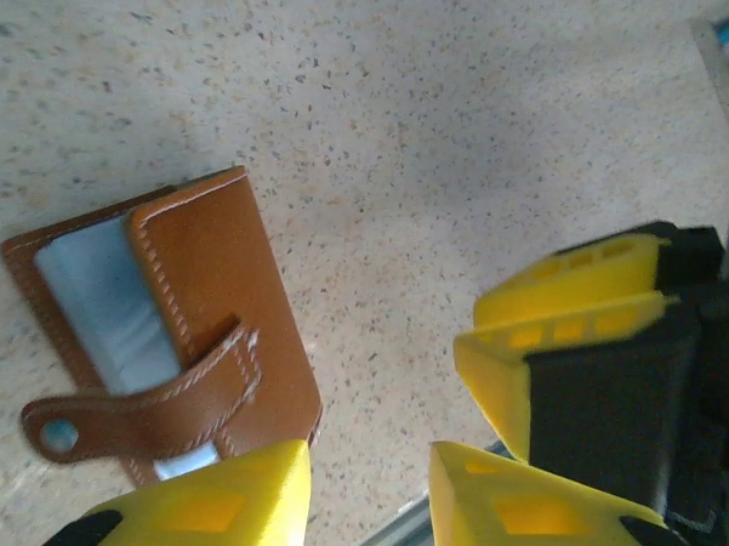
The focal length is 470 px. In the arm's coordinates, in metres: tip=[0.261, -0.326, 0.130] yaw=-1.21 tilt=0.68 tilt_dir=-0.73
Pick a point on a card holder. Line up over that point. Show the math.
Card holder: pixel (153, 291)
Spot straight below the gripper: (253, 374)
Offset right in the picture ≈ -0.028 m
Offset up in the picture ≈ 0.030 m
Picture right, in the arm's axes = (cos(yaw), sin(yaw)) = (cos(-1.21), sin(-1.21)) = (0.353, -0.936)
Picture up, in the arm's axes = (-sin(yaw), cos(yaw)) = (0.936, 0.353)
Move = offset right × picture right + offset up × picture up = -0.028 × (0.353, -0.936) + 0.030 × (0.936, 0.353) = (0.018, 0.037) m
New position = tip + move = (0.261, -0.326) + (0.018, 0.037) = (0.279, -0.289) m
Distance to move = √(0.018² + 0.037²) = 0.041 m
Lined up before moving (within 0.02 m)? 0.041 ≥ 0.02, so no
